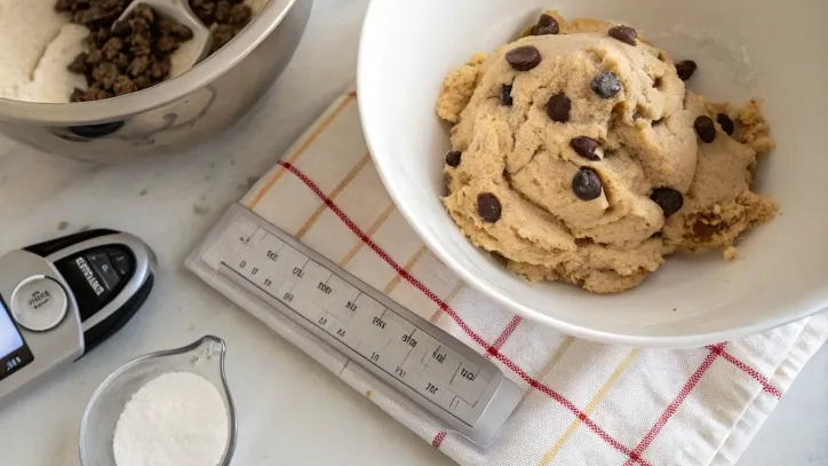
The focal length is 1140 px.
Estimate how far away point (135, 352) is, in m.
0.500
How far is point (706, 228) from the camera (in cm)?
44.8
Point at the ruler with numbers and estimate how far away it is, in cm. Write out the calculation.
Pixel: (359, 324)
Edge pixels: (211, 230), (506, 416)
Size in pixels = sqrt((506 - 211)^2 + (416 - 230)^2) = 349 px
Physical size: about 14.6 cm
Depth = focal length * physical size / size in pixels = 1140 * 14.6 / 349 = 47.7 cm
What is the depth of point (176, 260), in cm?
51.6
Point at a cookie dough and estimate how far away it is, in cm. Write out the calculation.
Pixel: (595, 157)
Edge pixels: (439, 116), (773, 200)
Size in pixels = sqrt((773 - 439)^2 + (200 - 116)^2) = 344 px
Physical size: about 13.6 cm
Depth = focal length * physical size / size in pixels = 1140 * 13.6 / 344 = 45.1 cm
